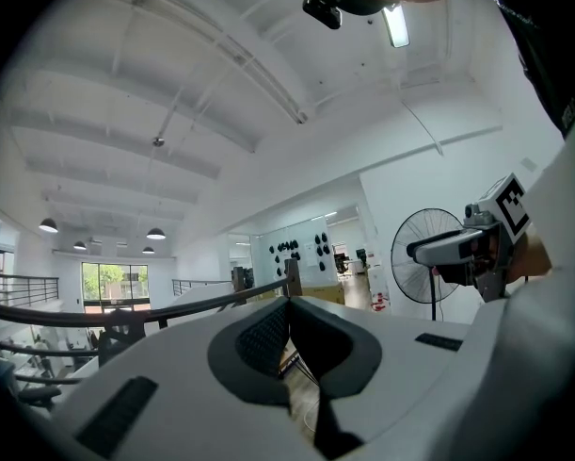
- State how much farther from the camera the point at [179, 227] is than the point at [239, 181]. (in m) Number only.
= 2.03
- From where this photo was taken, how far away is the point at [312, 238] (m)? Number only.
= 3.83
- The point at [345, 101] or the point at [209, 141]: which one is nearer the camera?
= point at [345, 101]
